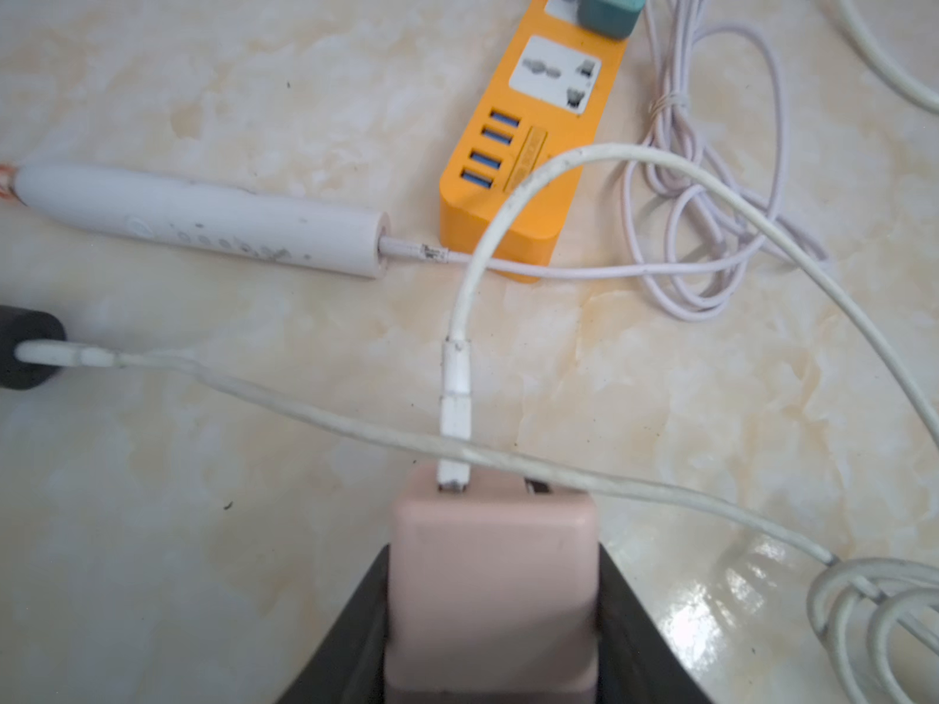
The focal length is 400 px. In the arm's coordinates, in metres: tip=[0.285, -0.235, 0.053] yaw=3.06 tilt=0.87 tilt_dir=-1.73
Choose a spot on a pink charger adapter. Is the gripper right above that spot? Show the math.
Pink charger adapter: pixel (490, 579)
Spot straight below the gripper: (495, 566)
Error right in the picture ≈ -0.004 m
Error up in the picture ≈ 0.001 m
Picture right, in the arm's axes = (cos(yaw), sin(yaw)) = (cos(3.06), sin(3.06)) = (-0.997, 0.082)
Picture up, in the arm's axes = (-sin(yaw), cos(yaw)) = (-0.082, -0.997)
Move = error right × picture right + error up × picture up = -0.004 × (-0.997, 0.082) + 0.001 × (-0.082, -0.997) = (0.004, -0.001) m
Goal = tip + move = (0.285, -0.235) + (0.004, -0.001) = (0.289, -0.236) m
Length of the move = √(0.004² + (-0.001)²) = 0.004 m
Lined up (within 0.02 m)? 0.004 < 0.02, so yes
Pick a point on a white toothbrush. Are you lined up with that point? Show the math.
White toothbrush: pixel (198, 219)
Spot straight below the gripper: (495, 566)
Error right in the picture ≈ -0.104 m
Error up in the picture ≈ 0.102 m
Picture right, in the arm's axes = (cos(yaw), sin(yaw)) = (cos(3.06), sin(3.06)) = (-0.997, 0.082)
Picture up, in the arm's axes = (-sin(yaw), cos(yaw)) = (-0.082, -0.997)
Move = error right × picture right + error up × picture up = -0.104 × (-0.997, 0.082) + 0.102 × (-0.082, -0.997) = (0.095, -0.110) m
Goal = tip + move = (0.285, -0.235) + (0.095, -0.110) = (0.380, -0.345) m
Length of the move = √(0.095² + (-0.110)²) = 0.145 m
Lined up (within 0.02 m)? 0.145 ≥ 0.02, so no
